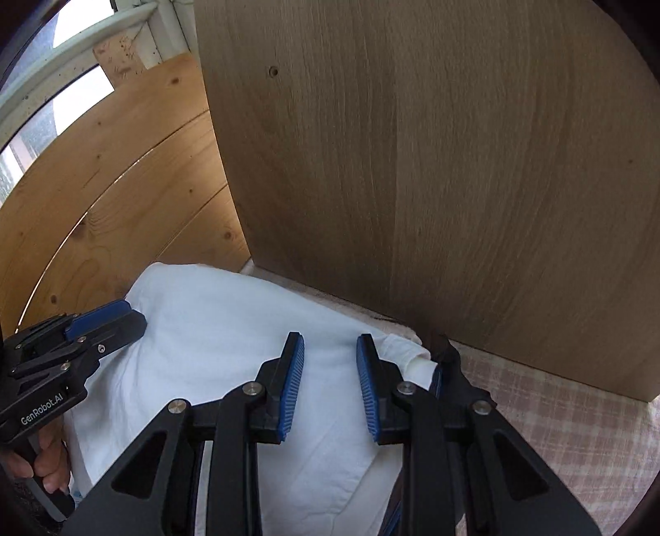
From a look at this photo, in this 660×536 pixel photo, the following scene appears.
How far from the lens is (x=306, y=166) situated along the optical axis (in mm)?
167

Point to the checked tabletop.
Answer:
(578, 420)

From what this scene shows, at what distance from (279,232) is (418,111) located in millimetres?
166

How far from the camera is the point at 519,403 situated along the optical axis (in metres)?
0.158

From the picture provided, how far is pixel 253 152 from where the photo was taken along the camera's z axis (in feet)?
0.607

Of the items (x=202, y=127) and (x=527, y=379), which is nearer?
(x=527, y=379)

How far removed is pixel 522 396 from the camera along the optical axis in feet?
0.529

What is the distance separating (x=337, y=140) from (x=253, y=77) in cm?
8.4

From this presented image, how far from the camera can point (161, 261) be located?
236mm

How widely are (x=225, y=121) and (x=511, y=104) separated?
210 mm

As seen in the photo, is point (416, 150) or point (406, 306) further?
point (406, 306)

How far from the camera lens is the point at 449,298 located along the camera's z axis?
0.560 feet

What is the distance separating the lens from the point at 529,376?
0.168 m

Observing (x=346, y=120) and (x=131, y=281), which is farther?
(x=131, y=281)

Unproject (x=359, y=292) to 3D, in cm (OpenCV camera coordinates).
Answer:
(2.5, 1.3, 22.2)

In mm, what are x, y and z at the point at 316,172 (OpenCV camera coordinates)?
(-10, -73, 166)

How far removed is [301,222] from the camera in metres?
0.208

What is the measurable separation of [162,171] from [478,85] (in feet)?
0.945
